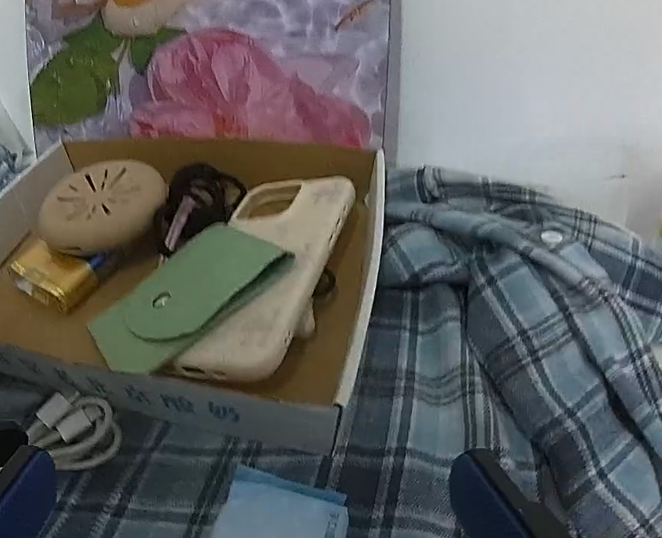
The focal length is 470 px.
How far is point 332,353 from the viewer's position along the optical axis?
0.696 ft

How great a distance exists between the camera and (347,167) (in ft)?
0.956

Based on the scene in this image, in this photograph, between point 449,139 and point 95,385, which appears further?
point 449,139

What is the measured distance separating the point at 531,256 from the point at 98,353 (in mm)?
221

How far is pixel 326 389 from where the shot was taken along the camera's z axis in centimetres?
19.7

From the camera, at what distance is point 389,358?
0.733 ft

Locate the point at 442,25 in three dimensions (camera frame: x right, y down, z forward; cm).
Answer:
(8.9, -18.0, 31.1)

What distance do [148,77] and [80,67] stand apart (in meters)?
0.065

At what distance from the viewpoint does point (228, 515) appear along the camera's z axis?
0.129 m

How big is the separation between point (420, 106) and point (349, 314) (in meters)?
0.204

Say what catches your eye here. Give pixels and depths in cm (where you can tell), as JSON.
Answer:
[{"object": "cable", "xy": [81, 424]}, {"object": "shirt", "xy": [556, 341], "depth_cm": 20.1}, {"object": "phone case", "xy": [290, 280], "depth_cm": 21.2}, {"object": "box", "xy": [176, 409], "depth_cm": 17.4}]

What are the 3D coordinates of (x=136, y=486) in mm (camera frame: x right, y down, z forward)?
(-76, 87, 163)

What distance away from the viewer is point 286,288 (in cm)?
20.7

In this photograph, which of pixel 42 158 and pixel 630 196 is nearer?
pixel 42 158

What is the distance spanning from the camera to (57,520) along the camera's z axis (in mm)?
145

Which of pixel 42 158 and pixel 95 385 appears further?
pixel 42 158

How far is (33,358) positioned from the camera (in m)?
0.170

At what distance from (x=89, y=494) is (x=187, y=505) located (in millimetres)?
43
